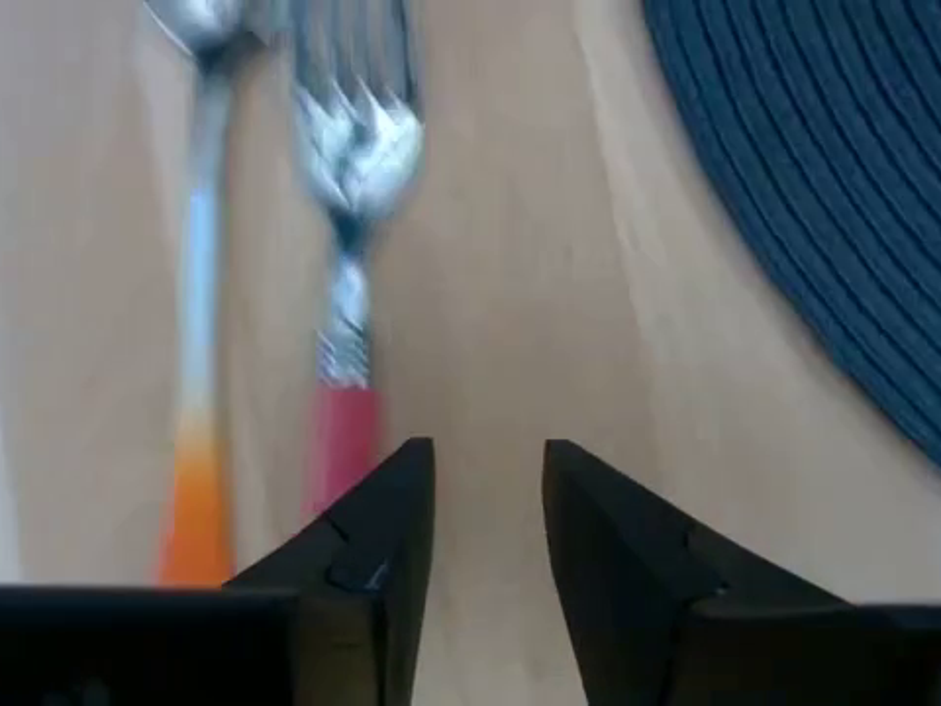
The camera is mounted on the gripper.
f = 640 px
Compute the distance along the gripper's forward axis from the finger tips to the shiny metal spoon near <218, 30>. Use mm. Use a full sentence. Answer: The approach depth from the fingertips to the shiny metal spoon near <218, 30> is about 54 mm.
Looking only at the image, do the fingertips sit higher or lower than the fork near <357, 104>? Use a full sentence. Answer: In the image, the fingertips appear lower than the fork near <357, 104>.
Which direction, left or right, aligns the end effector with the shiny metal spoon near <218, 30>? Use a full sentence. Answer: Relative to my fingers, the shiny metal spoon near <218, 30> is on my left.
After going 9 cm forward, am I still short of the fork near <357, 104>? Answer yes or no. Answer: No.
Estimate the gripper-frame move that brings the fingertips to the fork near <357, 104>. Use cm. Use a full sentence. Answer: The TCP reaches the fork near <357, 104> after a tool-frame translation of 2.6 cm to the left, 6.0 cm up and 4.6 cm forward.
